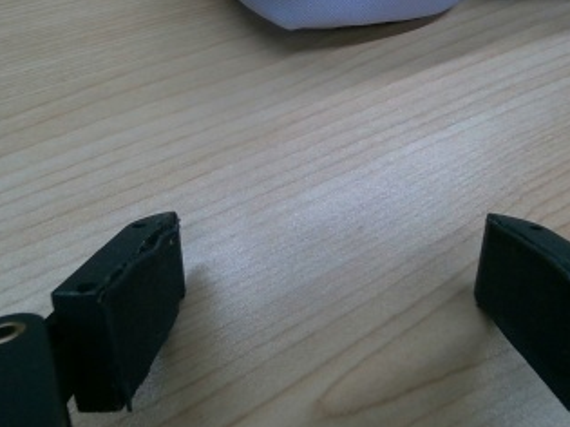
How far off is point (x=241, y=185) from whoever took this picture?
The depth is 11.9 cm.
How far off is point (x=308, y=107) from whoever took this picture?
The depth is 13.3 cm.
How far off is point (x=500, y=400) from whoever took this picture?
The depth is 8.9 cm.
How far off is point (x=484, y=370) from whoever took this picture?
The depth is 9.2 cm.
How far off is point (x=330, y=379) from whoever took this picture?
The depth is 9.2 cm.
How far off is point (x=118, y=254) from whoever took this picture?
The depth is 7.1 cm.
